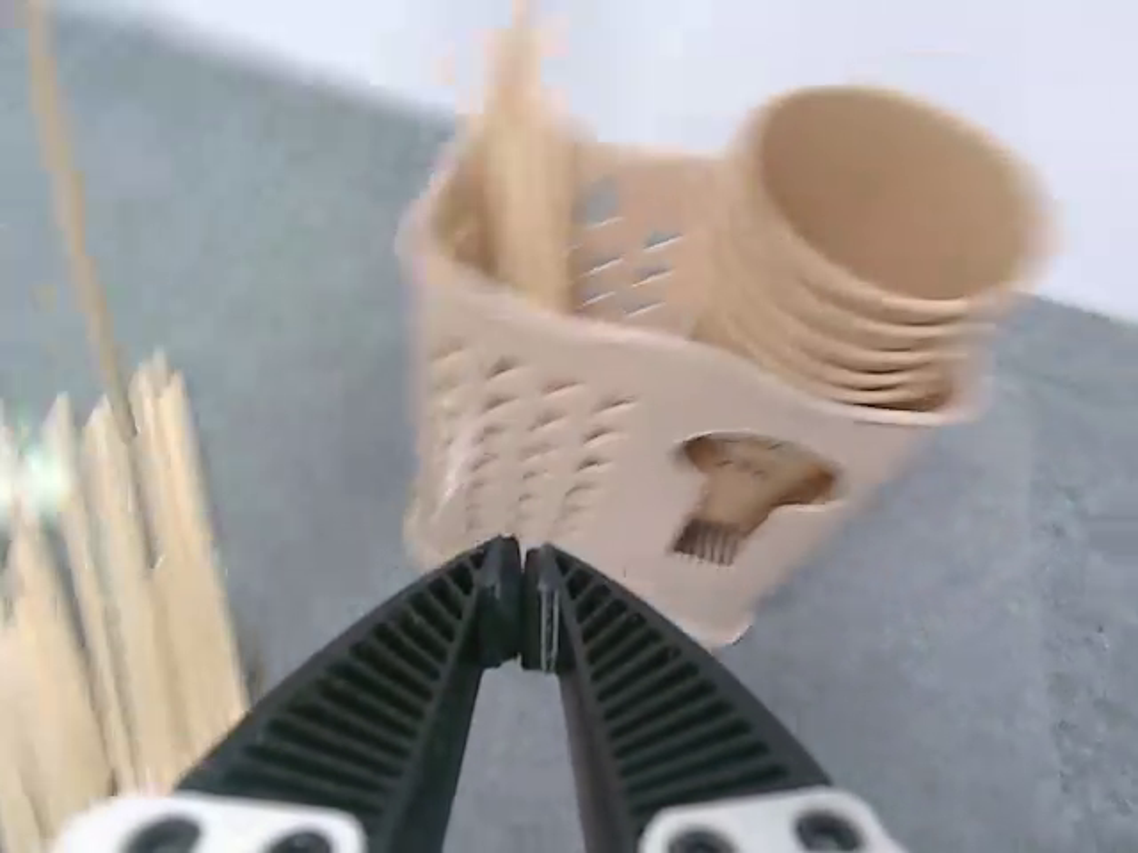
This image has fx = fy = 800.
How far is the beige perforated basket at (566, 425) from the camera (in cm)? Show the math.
True size ≈ 13.3 cm
Opposite edges: (414, 322), (907, 455)
Size in the image = √((907 - 414)² + (455 - 322)²) = 511 px
Distance = focal length · true size / size in the image = 800 · 13.3 / 511 = 20.8 cm
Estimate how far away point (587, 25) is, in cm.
42.7
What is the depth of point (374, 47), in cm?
45.9
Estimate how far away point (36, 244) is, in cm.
37.0
